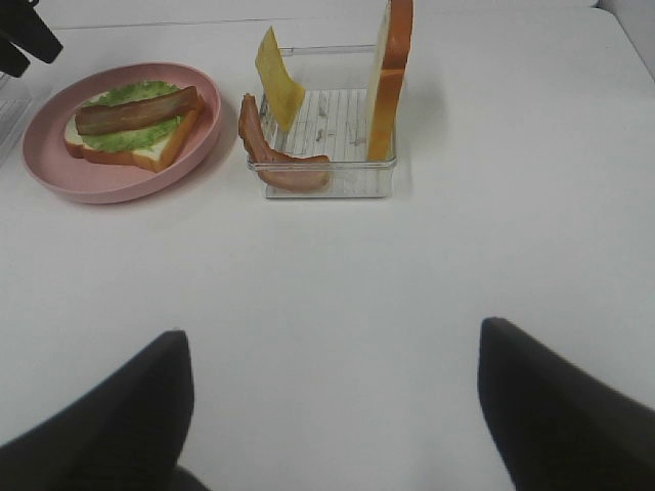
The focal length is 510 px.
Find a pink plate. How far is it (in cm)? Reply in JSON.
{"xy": [78, 179], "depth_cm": 50.6}
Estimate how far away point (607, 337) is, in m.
0.371
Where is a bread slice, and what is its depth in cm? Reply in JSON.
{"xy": [394, 36], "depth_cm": 41.2}
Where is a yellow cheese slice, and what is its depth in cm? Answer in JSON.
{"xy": [285, 94], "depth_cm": 54.3}
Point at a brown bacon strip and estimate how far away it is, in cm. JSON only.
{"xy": [94, 120], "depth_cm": 51.6}
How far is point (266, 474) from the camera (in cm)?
32.7
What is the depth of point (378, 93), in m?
0.439
